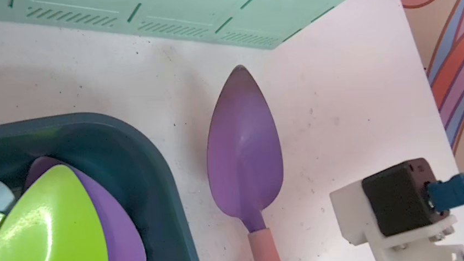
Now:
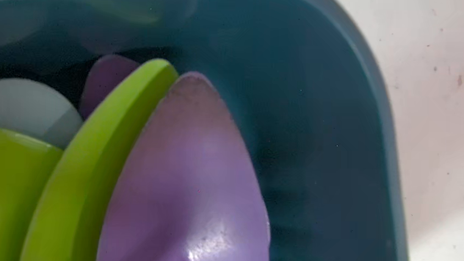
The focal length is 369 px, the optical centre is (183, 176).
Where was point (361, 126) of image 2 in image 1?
[166, 181]
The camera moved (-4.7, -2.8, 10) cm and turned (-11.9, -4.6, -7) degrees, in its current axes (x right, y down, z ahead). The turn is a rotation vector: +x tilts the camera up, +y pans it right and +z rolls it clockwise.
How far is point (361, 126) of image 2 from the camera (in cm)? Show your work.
Match in image 1: (166, 181)
Lens distortion: small
With the camera's turn undone = (166, 181) rotated by (11.9, 4.6, 7) degrees = (200, 103)
Disparity in x = 200 - 361 = -161 px
Pixels from centre = 200 - 183 = 17 px
Depth = (focal length × move right - pixels from centre × move ahead) / disparity = (369 × (-4.7) - 17 × 10) / (-161) = (-1734.3 - 170) / (-161) = -1904.3 / (-161) = 11.8 cm
